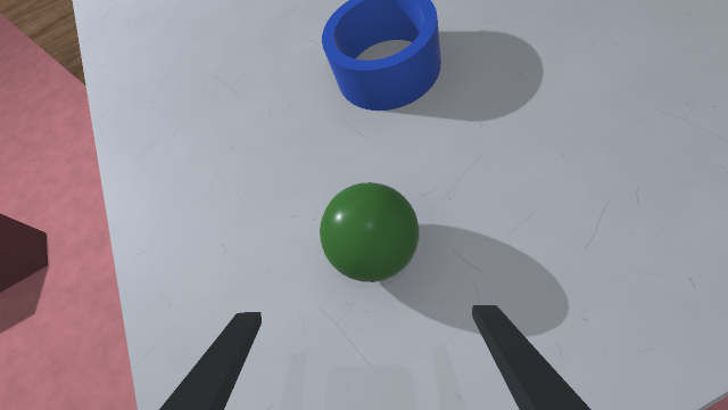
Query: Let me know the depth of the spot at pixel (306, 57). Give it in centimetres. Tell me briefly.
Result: Its depth is about 40.5 centimeters.
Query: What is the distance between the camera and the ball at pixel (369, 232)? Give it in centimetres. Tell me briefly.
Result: Its depth is about 23.1 centimeters.
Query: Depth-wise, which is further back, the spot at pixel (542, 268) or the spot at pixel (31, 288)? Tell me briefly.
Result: The spot at pixel (31, 288) is more distant.
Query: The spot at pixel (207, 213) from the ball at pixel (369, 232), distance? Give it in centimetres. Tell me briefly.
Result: The distance is about 17.9 centimeters.
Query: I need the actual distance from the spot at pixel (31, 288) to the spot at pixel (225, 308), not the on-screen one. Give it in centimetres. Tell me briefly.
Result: About 151.9 centimeters apart.
